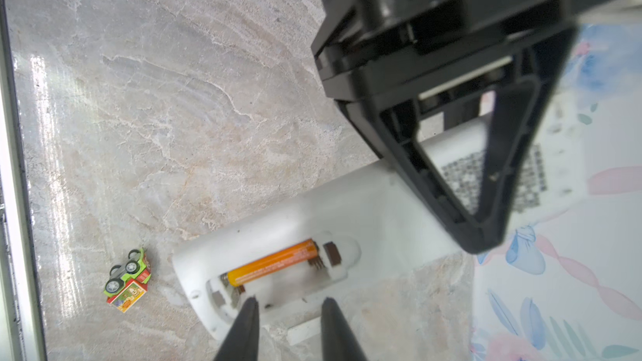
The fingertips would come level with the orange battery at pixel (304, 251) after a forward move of 2.4 centimeters.
